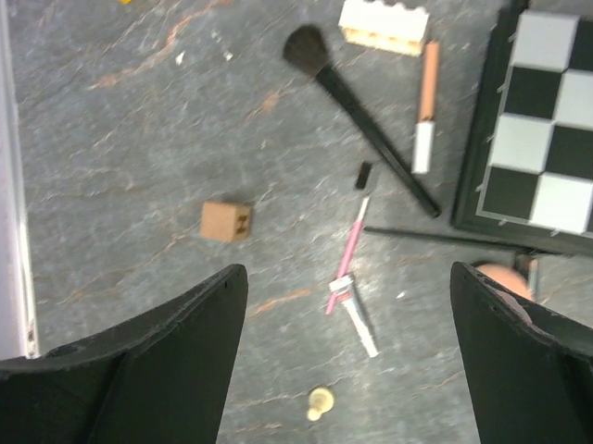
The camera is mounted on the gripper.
Moving a pointer rightward across the image, is the thin dark pencil at (x=444, y=239) reached after the pink pencil at (x=349, y=254)?
Yes.
Is the brown cube at (x=225, y=223)'s pixel column index in the image lower than the thin dark pencil at (x=444, y=239)'s?
Yes.
To slide the brown cube at (x=225, y=223) away from the pink pencil at (x=349, y=254), which way do I push it, left or right, from the camera's view?
Left.
